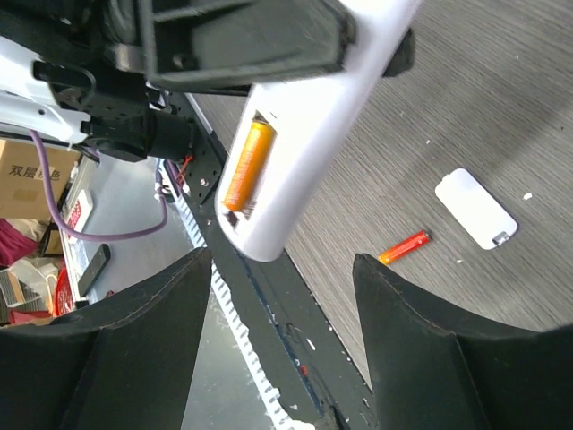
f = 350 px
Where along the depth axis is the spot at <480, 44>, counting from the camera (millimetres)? 252 millimetres
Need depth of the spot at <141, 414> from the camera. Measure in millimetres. 81 millimetres
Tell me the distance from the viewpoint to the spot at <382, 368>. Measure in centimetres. 10.2 centimetres
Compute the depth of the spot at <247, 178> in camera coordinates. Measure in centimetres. 14.5 centimetres
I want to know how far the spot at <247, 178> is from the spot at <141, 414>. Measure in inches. 3.6 inches
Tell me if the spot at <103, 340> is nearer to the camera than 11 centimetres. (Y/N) Y
